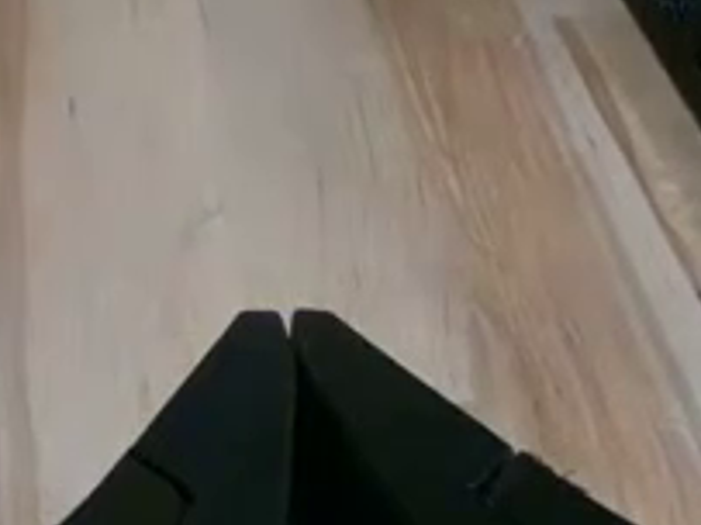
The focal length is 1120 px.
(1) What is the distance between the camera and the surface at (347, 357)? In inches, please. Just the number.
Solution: 3.7
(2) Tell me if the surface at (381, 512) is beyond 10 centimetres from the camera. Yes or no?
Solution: no
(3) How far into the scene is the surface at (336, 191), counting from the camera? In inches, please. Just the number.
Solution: 8.7
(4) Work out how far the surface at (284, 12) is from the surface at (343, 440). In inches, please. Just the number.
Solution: 7.2
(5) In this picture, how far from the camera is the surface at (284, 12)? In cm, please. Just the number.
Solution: 25.1
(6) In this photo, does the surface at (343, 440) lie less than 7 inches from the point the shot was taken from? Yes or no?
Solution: yes
